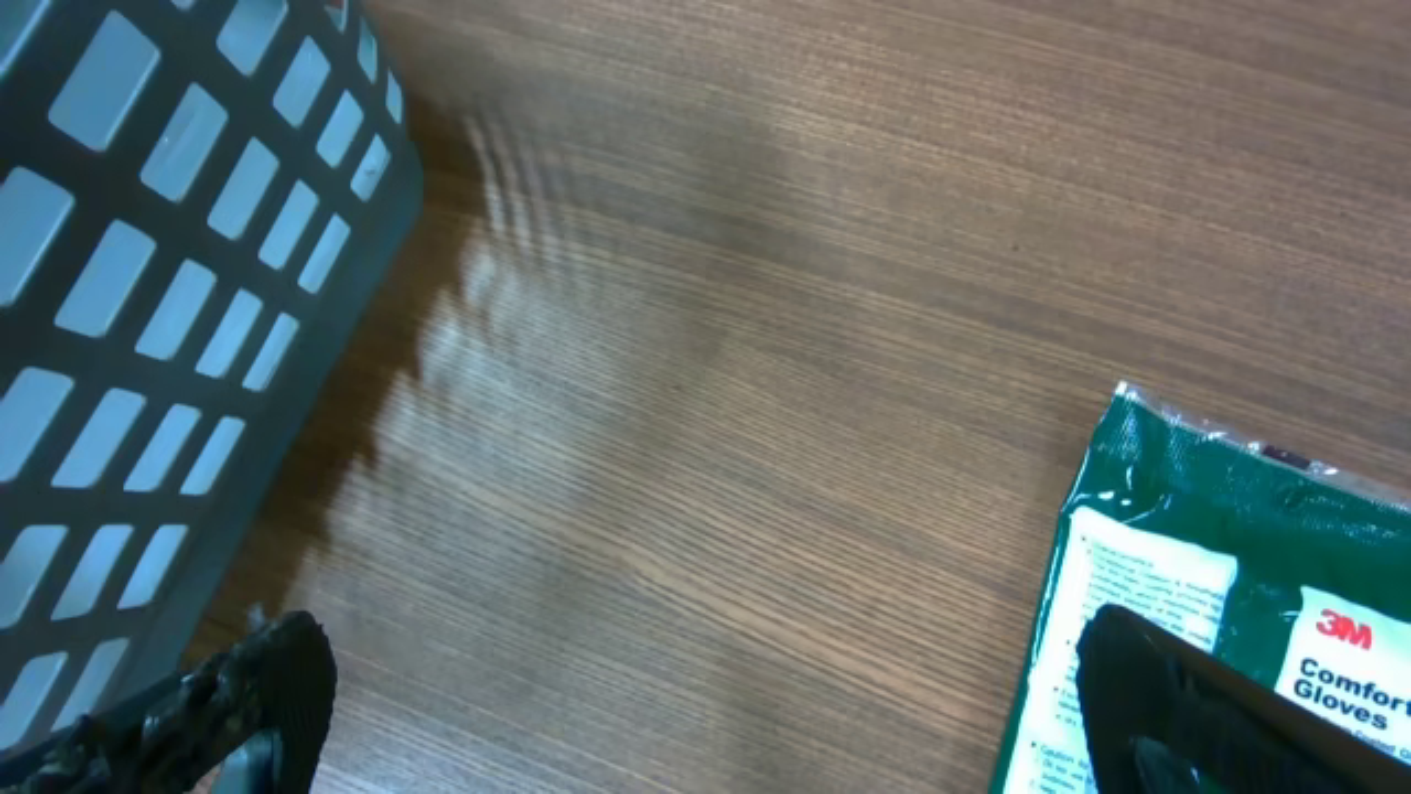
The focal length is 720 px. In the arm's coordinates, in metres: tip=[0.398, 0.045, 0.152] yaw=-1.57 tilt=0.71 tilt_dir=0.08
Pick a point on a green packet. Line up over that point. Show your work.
Green packet: pixel (1222, 537)
Going straight down, the gripper lands at: (735, 610)
Gap right in the image ~ 0.162 m
Gap up in the image ~ 0.025 m
Image right, in the arm's axes = (cos(yaw), sin(yaw)) = (cos(-1.57), sin(-1.57)) = (0.001, -1.000)
Image up, in the arm's axes = (-sin(yaw), cos(yaw)) = (1.000, 0.001)
Move = gap right * image right + gap up * image up = 0.162 * (0.001, -1.000) + 0.025 * (1.000, 0.001) = (0.025, -0.162) m
Goal = tip + move = (0.398, 0.045) + (0.025, -0.162) = (0.423, -0.117) m
Distance to move = sqrt(0.025**2 + (-0.162)**2) = 0.164 m
Already lined up (within 0.02 m)? 0.164 >= 0.02, so no
